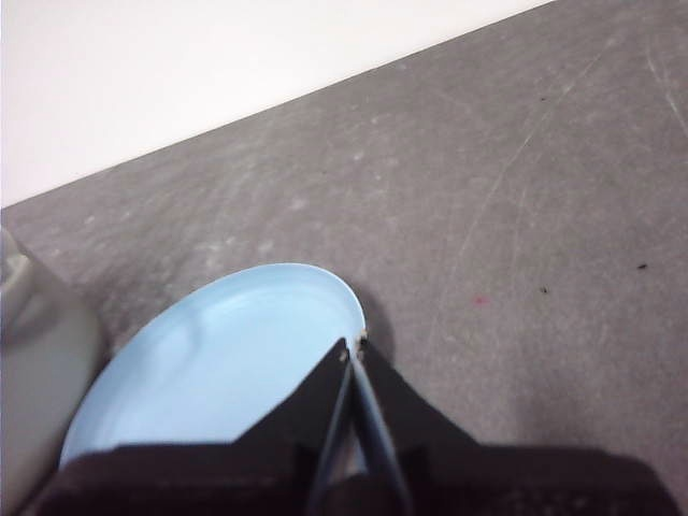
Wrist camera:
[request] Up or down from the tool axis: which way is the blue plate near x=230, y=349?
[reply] down
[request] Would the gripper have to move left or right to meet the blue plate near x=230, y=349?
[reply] left
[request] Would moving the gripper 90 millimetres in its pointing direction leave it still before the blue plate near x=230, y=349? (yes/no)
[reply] yes
